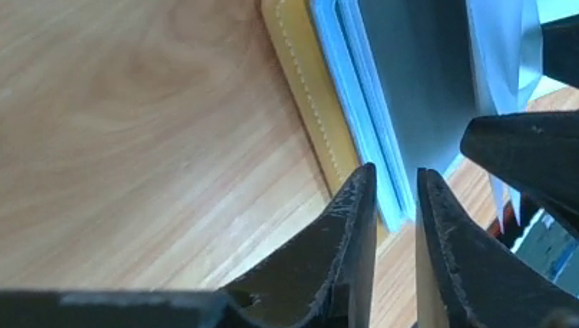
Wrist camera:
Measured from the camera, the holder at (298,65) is 16.2 centimetres away.
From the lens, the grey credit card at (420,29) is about 18.0 centimetres away.
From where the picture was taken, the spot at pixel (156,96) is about 14.5 centimetres away.
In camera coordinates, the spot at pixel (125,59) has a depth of 13.6 centimetres.
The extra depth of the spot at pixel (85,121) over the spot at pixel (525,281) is 5.7 centimetres.
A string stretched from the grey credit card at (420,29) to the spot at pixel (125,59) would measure 8.7 centimetres.
